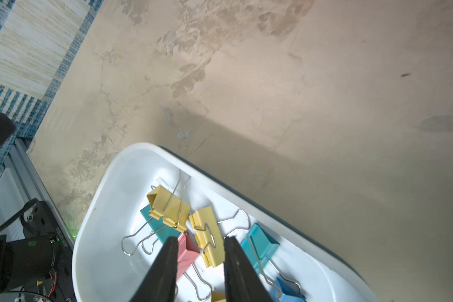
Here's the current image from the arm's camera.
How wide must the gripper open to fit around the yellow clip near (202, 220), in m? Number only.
0.026
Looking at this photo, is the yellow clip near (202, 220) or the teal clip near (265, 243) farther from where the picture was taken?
yellow clip
